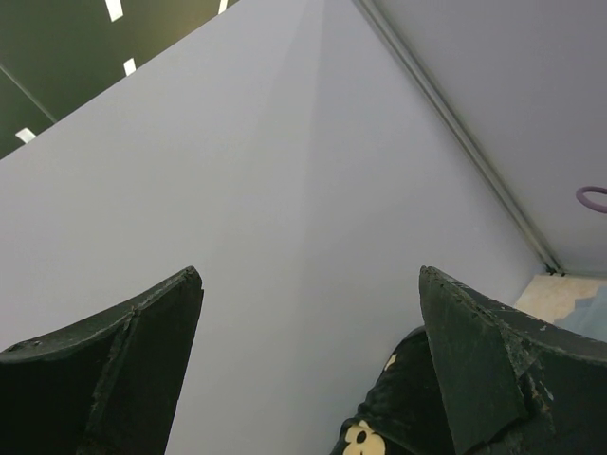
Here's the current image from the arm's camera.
1. Tell me the distance from the viewpoint to point column 365, row 305. Use metres.
approximately 0.798 m
2. At what distance from the camera does point column 539, row 338 appear? Use metres.
approximately 0.077 m
3. Compute the depth of point column 381, row 185 in camera coordinates. Use metres.
approximately 0.821 m
4. How far off is point column 339, row 190 from whoever took this picture? Use metres.
approximately 0.787 m
5. What's the camera depth reading for point column 449, row 182? Use metres.
approximately 0.881 m
6. In three-dimensional space, how far apart are point column 365, row 305 and point column 539, row 338? Use metres.
approximately 0.739 m
